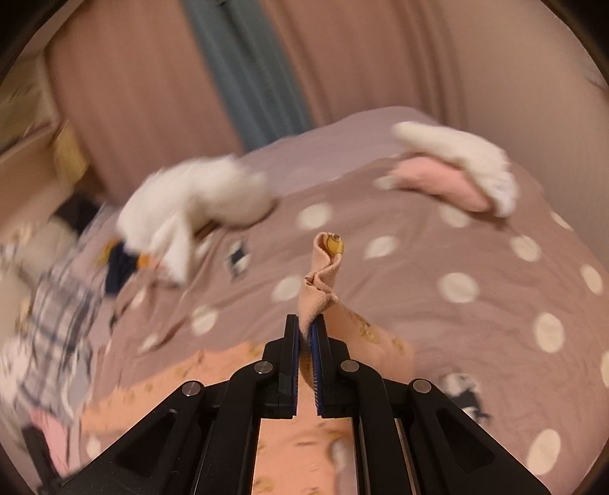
Of the two, pixel (261, 72) and pixel (229, 275), the one nearest the camera is pixel (229, 275).
From the camera's viewpoint, the farther of pixel (262, 446) and pixel (316, 115) is pixel (316, 115).
The camera sees pixel (159, 318) at a depth of 20.9 inches.
Along the camera's viewing axis, pixel (231, 92) is 35.7 inches out.
The distance between the lens and pixel (230, 191) is 18.3 inches.
A string stretched from pixel (261, 72) to pixel (316, 115) would measure 14.2 inches.
The estimated distance from pixel (159, 318) to pixel (230, 191) is 15.0 inches.
